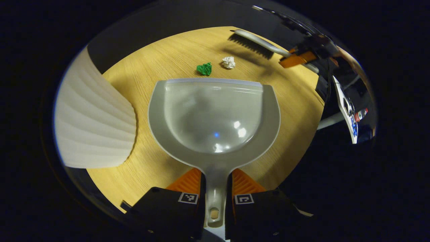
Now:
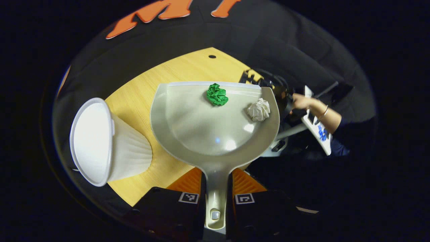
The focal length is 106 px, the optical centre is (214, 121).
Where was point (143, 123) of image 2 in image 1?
[138, 92]
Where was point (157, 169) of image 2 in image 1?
[141, 154]
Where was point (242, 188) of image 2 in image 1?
on the gripper
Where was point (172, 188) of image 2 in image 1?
on the gripper
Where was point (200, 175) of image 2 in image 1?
on the gripper
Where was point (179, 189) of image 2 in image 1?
on the gripper
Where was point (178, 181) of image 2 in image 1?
on the gripper
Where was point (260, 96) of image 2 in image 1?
moved
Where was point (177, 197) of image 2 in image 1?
on the gripper
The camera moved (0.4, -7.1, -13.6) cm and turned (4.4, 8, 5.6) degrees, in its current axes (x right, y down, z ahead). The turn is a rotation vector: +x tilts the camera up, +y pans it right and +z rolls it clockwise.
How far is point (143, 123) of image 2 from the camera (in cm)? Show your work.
Match in image 1: (138, 92)
Lens distortion: too large to triangulate
Depth by eye ≈ 37.2 cm
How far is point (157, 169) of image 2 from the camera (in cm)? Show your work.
Match in image 1: (141, 154)
Lens distortion: too large to triangulate
Depth by eye ≈ 32.1 cm
